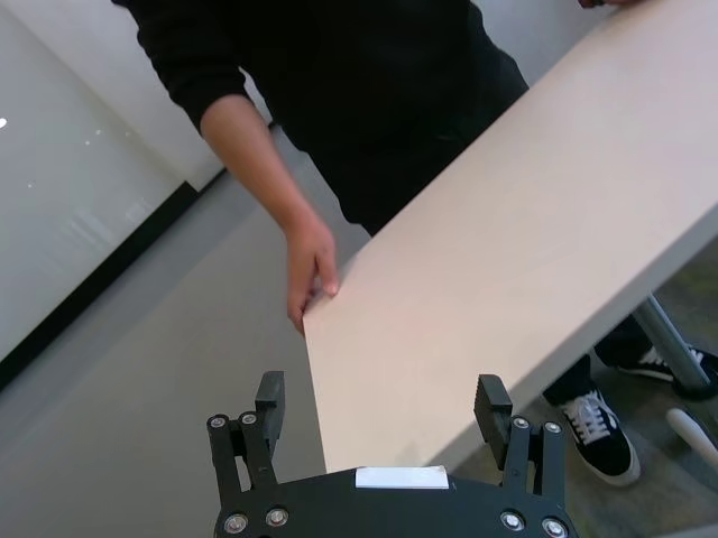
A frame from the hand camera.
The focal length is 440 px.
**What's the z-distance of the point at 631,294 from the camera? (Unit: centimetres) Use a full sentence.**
From the lens, the point at 631,294 is about 23.2 centimetres away.

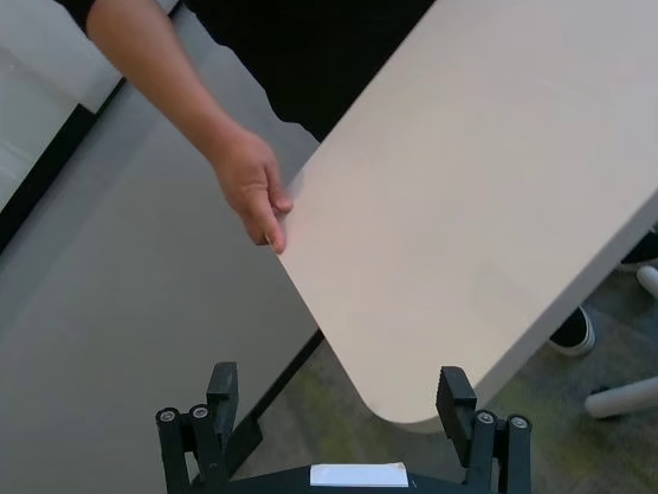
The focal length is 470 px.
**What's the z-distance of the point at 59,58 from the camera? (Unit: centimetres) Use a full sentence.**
From the lens, the point at 59,58 is about 107.6 centimetres away.

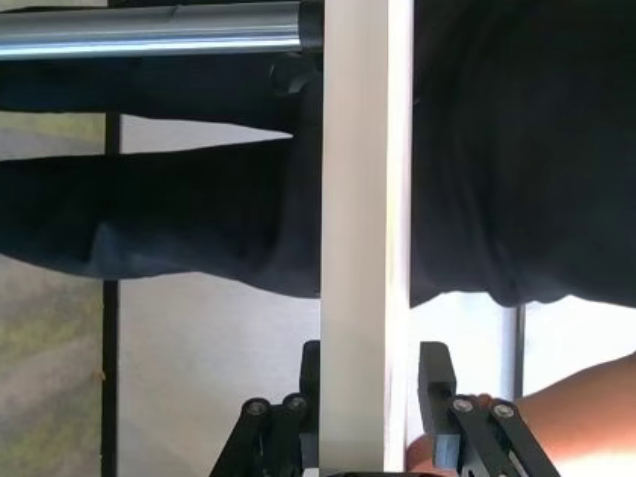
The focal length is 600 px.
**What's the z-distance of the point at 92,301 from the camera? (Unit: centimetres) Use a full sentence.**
From the lens, the point at 92,301 is about 142.7 centimetres away.

